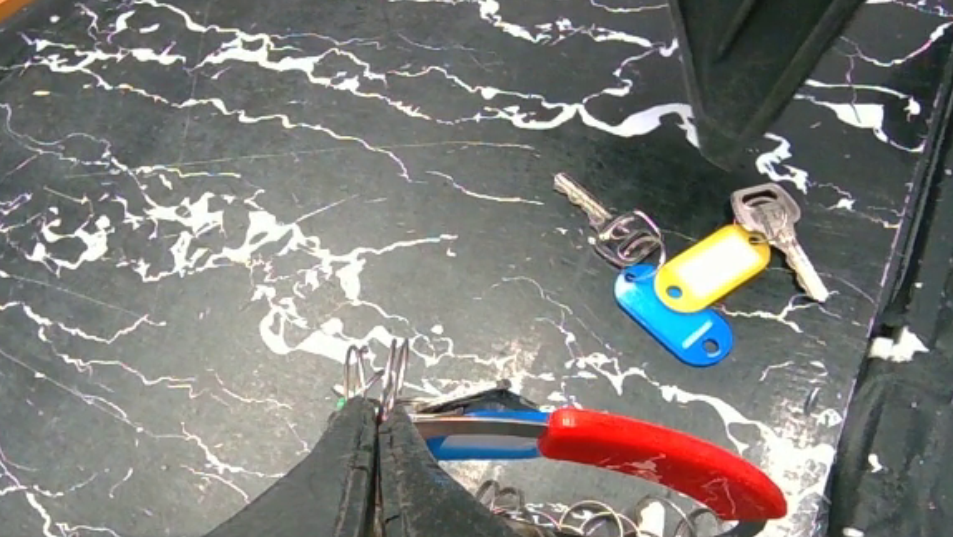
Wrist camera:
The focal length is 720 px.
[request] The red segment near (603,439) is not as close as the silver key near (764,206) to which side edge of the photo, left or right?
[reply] right
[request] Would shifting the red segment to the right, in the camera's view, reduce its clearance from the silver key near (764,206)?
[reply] yes
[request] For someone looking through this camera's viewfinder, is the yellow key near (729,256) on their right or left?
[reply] right
